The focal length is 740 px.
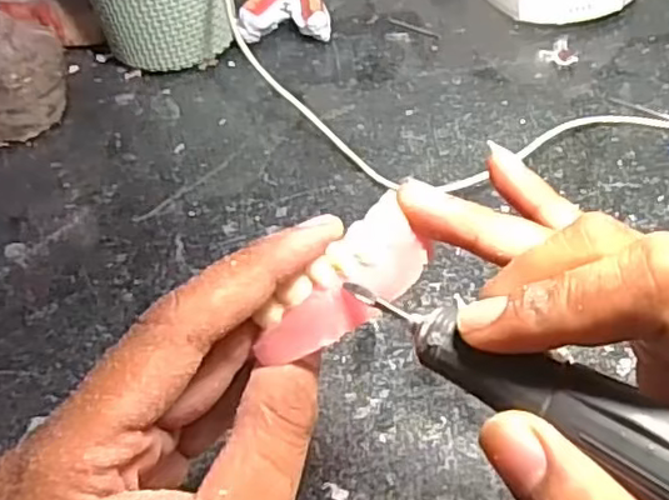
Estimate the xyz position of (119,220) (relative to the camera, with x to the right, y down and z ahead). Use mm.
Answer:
(-114, -18, 419)

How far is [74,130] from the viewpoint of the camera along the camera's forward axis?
482 mm

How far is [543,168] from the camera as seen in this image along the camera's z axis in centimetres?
40.7

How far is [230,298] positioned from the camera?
7.48 inches

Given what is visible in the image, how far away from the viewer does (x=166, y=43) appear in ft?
1.61

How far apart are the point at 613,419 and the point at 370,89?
351 millimetres

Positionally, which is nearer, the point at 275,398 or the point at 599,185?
the point at 275,398

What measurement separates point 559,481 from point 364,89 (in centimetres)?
35.8

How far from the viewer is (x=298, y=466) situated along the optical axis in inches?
7.65

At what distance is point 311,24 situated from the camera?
500 mm

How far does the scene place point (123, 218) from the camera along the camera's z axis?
42.0 centimetres

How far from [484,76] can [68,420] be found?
1.203 ft

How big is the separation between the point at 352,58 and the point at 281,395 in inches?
13.84

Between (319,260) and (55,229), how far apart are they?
0.26 metres

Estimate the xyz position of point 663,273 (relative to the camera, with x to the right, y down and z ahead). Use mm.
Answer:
(66, 5, 143)

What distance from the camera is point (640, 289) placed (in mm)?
145

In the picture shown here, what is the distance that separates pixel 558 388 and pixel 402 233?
0.07 meters

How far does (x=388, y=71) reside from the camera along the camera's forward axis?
0.49 meters

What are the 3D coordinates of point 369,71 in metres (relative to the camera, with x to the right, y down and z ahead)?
(0.024, -0.121, 0.491)
